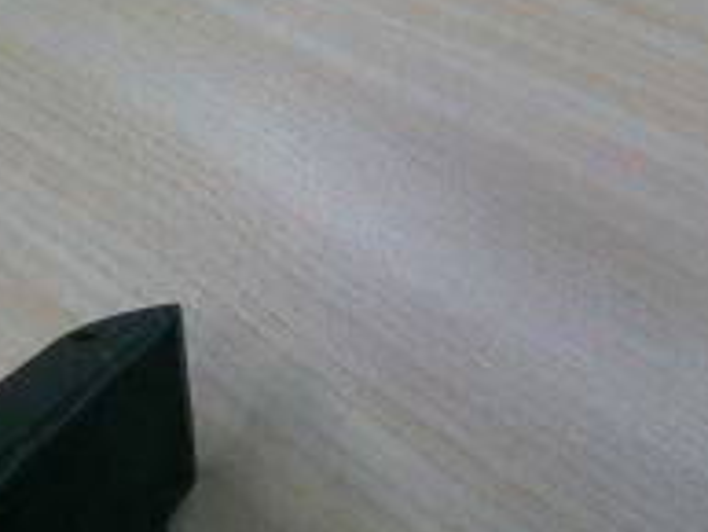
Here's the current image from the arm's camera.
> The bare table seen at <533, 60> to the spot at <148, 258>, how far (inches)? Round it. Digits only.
3
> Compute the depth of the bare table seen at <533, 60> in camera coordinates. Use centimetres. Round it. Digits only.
13
